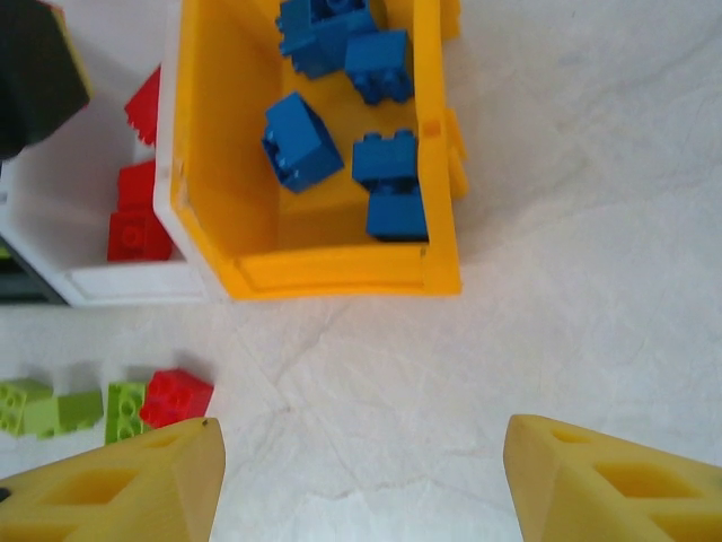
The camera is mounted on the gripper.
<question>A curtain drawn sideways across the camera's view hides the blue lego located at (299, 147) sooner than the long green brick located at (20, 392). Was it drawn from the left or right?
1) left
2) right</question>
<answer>2)</answer>
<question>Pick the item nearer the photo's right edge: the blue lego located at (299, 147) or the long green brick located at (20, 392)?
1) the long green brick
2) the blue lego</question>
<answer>2)</answer>
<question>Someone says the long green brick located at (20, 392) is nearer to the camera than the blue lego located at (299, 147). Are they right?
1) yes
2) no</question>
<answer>2)</answer>
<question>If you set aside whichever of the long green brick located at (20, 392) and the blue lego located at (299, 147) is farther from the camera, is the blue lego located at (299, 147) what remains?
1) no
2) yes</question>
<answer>2)</answer>
